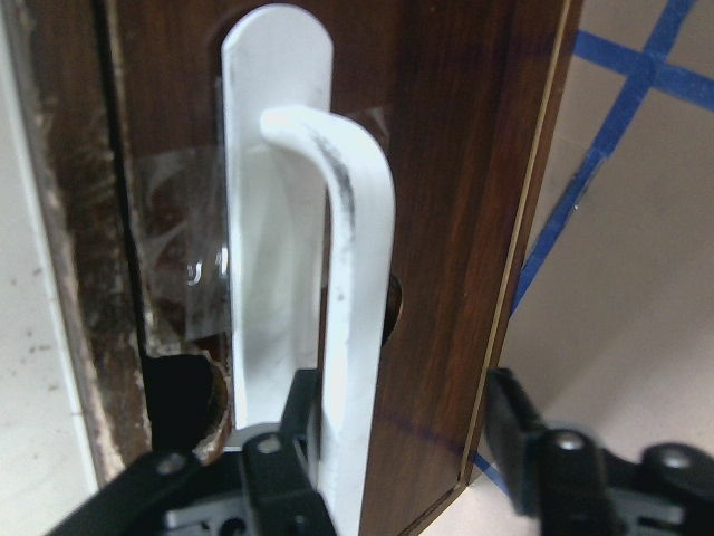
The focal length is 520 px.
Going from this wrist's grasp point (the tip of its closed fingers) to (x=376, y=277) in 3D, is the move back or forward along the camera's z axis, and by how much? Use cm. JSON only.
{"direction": "back", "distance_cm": 4.2}

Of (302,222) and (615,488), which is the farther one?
(302,222)

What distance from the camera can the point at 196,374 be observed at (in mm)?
141

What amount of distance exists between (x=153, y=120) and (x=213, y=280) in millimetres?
40

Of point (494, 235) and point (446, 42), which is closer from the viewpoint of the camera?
point (446, 42)

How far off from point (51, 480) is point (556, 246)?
0.218 metres

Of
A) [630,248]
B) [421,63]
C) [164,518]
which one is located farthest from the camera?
[630,248]

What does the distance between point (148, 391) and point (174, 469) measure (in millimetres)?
36

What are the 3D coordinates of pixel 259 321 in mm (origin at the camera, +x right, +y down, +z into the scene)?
(-28, 14, 137)

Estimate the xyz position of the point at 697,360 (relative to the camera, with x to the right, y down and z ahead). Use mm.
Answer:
(140, 40, 220)

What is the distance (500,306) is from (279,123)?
0.604 feet

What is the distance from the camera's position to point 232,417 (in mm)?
151

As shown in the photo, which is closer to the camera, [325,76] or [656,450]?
[656,450]

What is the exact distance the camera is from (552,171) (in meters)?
0.241

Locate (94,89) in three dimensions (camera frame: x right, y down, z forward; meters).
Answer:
(-0.050, -0.032, 0.095)

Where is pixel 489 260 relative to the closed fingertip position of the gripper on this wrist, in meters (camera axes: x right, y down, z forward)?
(0.046, -0.041, 0.082)

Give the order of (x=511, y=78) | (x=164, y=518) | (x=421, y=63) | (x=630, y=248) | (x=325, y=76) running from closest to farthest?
(x=164, y=518)
(x=325, y=76)
(x=421, y=63)
(x=511, y=78)
(x=630, y=248)

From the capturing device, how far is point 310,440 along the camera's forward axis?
0.122 meters

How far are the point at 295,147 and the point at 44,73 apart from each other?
47 millimetres

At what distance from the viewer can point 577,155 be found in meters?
0.232

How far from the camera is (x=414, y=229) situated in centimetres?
19.0

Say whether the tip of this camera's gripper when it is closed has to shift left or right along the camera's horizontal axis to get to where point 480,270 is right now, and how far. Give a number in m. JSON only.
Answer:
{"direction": "right", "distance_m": 0.041}

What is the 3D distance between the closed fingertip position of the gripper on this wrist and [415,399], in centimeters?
8.6

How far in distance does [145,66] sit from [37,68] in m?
0.018

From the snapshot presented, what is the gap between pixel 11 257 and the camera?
0.102 meters

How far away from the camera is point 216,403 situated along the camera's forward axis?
150 millimetres

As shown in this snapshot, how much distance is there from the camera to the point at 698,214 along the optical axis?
0.205 m
